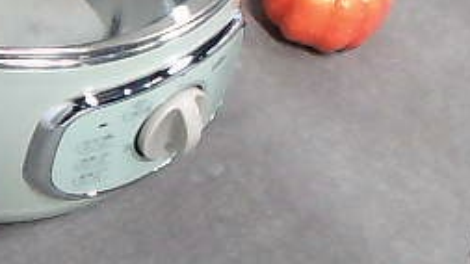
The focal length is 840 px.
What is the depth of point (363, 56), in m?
0.557
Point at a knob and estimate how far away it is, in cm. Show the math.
Pixel: (171, 131)
Opposite edges: (146, 157), (205, 98)
Size in pixels = √((205 − 146)² + (157 − 98)²) = 83 px
Actual size ≈ 3.8 cm
Distance from the camera = focal length × actual size / size in pixels = 840 × 3.8 / 83 = 38.5 cm
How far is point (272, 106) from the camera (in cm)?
51.1
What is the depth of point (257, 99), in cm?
51.1
